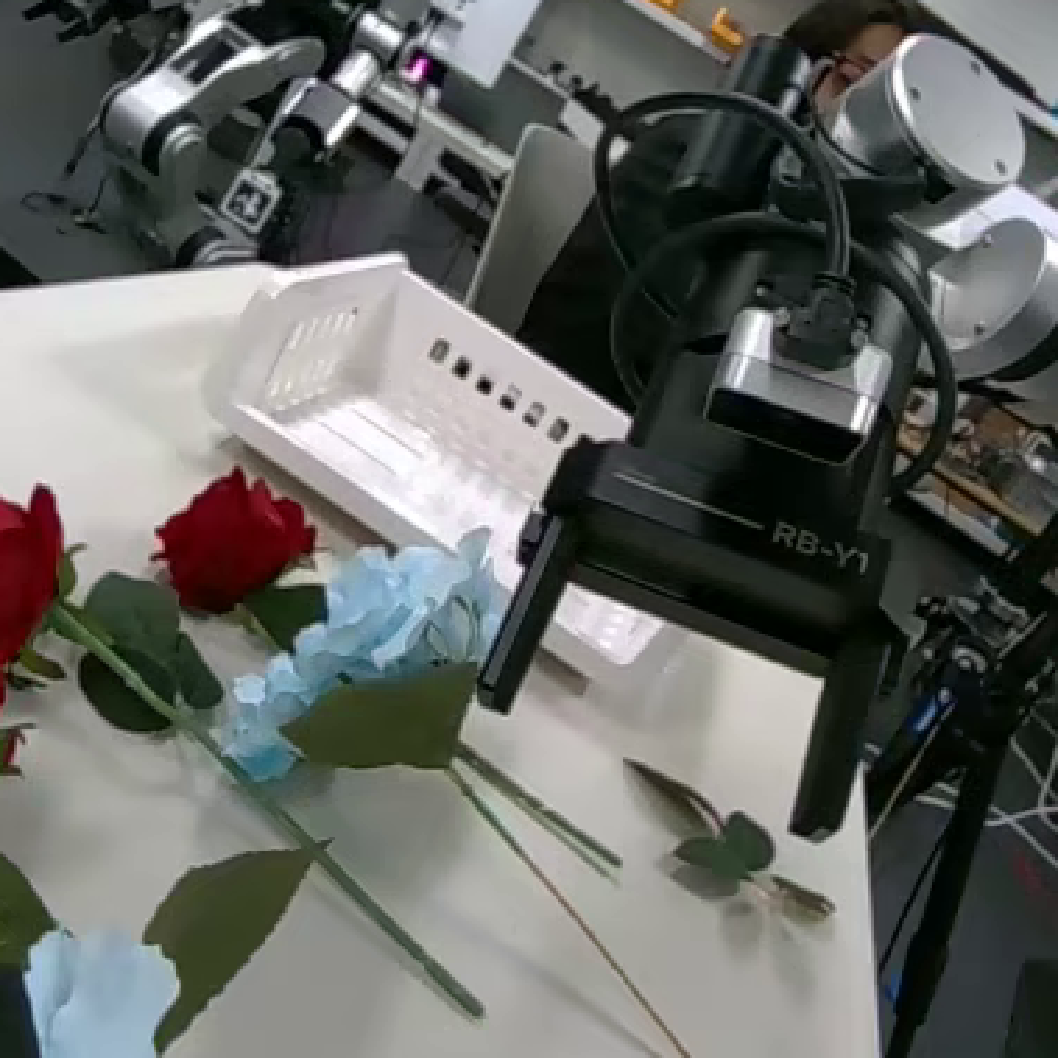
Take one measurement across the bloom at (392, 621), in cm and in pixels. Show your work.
Real size ≈ 13.7 cm
Opposite edges: (229, 717), (487, 566)
Size in pixels = √((487 - 229)² + (717 - 566)²) = 299 px
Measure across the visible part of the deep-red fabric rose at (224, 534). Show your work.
Real size ≈ 5.8 cm
Opposite edges: (197, 498), (264, 585)
Size in pixels = √((264 - 197)² + (585 - 498)²) = 110 px
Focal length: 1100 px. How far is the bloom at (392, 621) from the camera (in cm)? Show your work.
Depth = focal length · real size / size in pixels = 1100 · 13.7 / 299 = 50.4 cm
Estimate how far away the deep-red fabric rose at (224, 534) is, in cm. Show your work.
Depth = focal length · real size / size in pixels = 1100 · 5.8 / 110 = 58.0 cm
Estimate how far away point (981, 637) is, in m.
1.275
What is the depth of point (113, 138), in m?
2.106
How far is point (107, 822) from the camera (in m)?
0.440
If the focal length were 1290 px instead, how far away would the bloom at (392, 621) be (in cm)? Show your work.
Depth = focal length · real size / size in pixels = 1290 · 13.7 / 299 = 59.1 cm
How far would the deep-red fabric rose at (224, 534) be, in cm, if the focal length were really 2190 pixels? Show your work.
Depth = focal length · real size / size in pixels = 2190 · 5.8 / 110 = 115.5 cm
